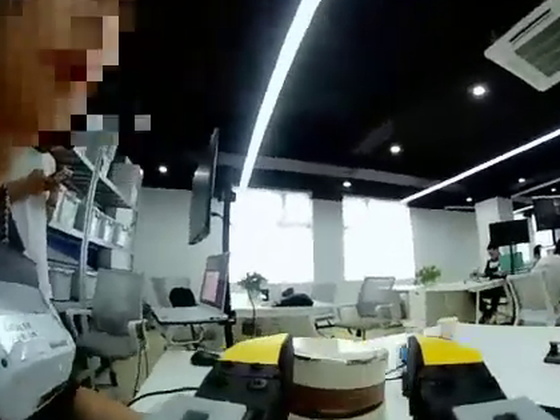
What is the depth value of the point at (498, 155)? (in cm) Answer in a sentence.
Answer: From the viewpoint of this photo, the point at (498, 155) is 330.8 cm away.
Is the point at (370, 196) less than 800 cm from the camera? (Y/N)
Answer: Y.
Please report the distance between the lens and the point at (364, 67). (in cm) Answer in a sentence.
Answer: The distance between the lens and the point at (364, 67) is 245.2 cm.
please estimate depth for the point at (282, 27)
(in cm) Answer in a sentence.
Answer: Measured from the camera, the point at (282, 27) is 207.7 cm away.
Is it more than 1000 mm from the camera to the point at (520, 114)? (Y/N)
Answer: Y.
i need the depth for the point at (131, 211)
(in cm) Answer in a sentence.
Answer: In camera coordinates, the point at (131, 211) has a depth of 316.6 cm.
